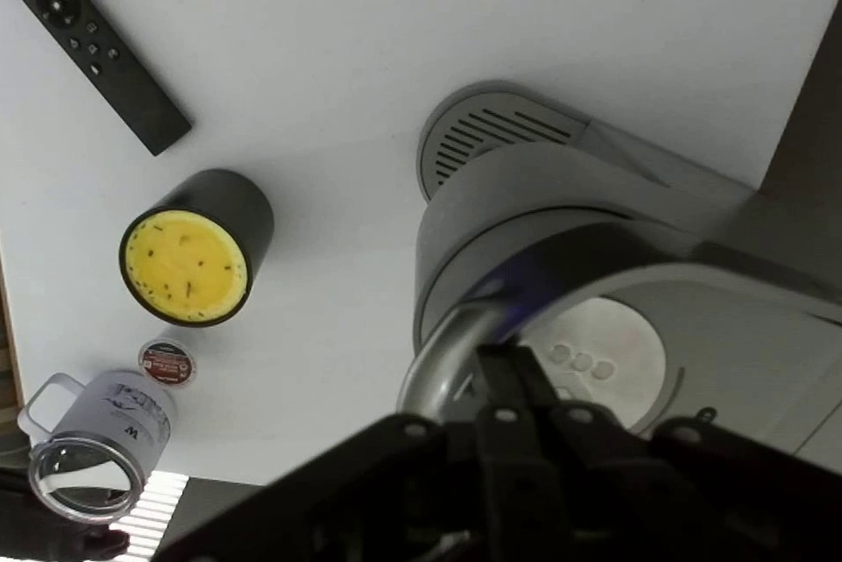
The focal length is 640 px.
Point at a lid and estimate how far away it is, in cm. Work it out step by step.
Location: (84, 479)
Edges: (32, 456), (135, 501)
Apparent size = sqrt((135 - 32)^2 + (501 - 456)^2) = 112 px
Real size ≈ 8.8 cm
Distance from the camera = focal length * real size / apparent size = 640 * 8.8 / 112 = 50.3 cm
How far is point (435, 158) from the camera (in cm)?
46.2
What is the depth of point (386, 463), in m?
0.109
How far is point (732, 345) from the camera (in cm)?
21.3
